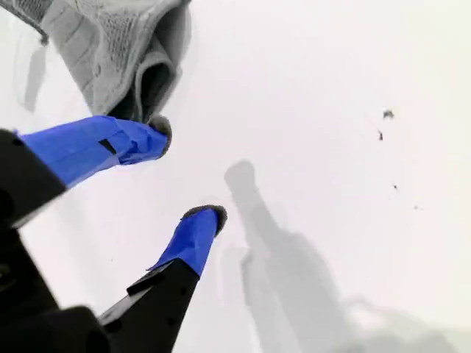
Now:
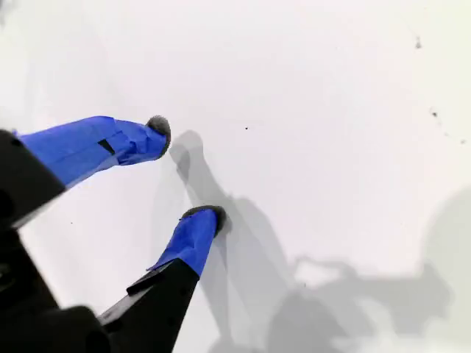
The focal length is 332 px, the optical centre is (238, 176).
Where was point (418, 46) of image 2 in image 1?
[380, 137]
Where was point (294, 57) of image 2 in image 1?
[291, 138]
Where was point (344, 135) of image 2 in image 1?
[329, 200]
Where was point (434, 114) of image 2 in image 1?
[394, 186]
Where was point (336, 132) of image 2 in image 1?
[323, 197]
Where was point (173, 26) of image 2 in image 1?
[199, 107]
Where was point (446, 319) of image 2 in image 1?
out of view
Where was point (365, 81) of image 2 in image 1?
[344, 159]
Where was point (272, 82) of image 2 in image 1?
[274, 156]
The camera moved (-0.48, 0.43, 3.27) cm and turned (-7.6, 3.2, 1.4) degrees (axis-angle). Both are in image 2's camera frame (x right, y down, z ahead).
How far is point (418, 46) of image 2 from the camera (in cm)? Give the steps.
Same point in image 1: (380, 137)
Lens distortion: small
Without the rotation = (380, 137) rotated by (7.6, -3.2, -1.4) degrees = (360, 89)
Shift in x = 360 − 418 = -58 px
Pixels from centre = 360 − 238 = 122 px
Depth = (focal length × move right − pixels from centre × move ahead) ÷ shift = (332 × (-0.48) − 122 × 3.27) ÷ (-58) = (-159.36 − 398.94) ÷ (-58) = -558.3 ÷ (-58) = 9.6 cm
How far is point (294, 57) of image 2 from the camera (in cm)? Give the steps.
Same point in image 1: (291, 138)
Lens distortion: small
Without the rotation = (291, 138) rotated by (7.6, -3.2, -1.4) degrees = (272, 92)
Shift in y = 92 − 57 = 35 px
Pixels from centre = 92 − 176 = -84 px
Depth = (focal length × move down − pixels from centre × move ahead) ÷ shift = (332 × 0.43 − (-84) × 3.27) ÷ 35 = (142.76 − (-274.68)) ÷ 35 = 417.44 ÷ 35 = 11.9 cm
